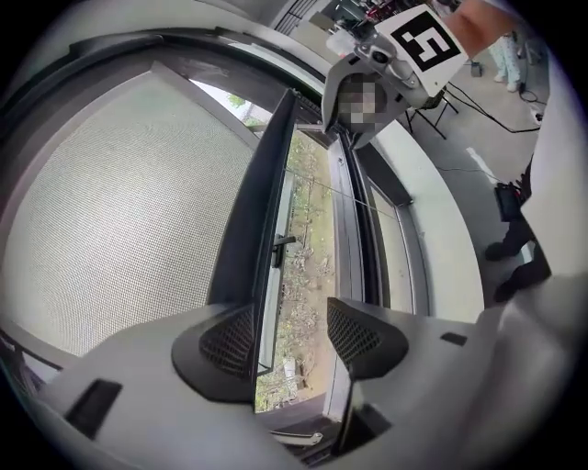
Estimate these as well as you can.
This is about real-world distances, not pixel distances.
distance from the spot at (311, 354) to the spot at (347, 209)	156cm.
extra camera distance the spot at (418, 237) compared to the spot at (347, 209)	34cm.
the spot at (388, 150) depth estimate	98cm.
the spot at (172, 246) z distance from camera	26cm.
the spot at (311, 354) depth from viewpoint	117cm.
distance camera to the spot at (212, 168)	37cm.
the spot at (171, 304) depth estimate	23cm.
